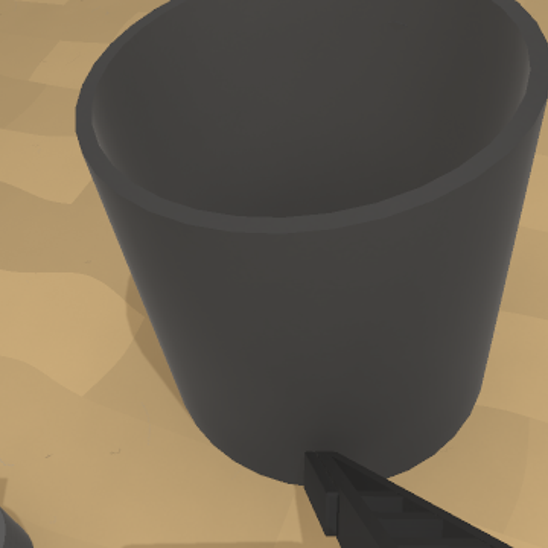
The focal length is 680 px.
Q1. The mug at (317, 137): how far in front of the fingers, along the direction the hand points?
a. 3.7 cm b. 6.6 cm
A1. a. 3.7 cm

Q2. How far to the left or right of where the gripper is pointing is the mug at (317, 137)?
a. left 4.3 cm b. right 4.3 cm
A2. b. right 4.3 cm

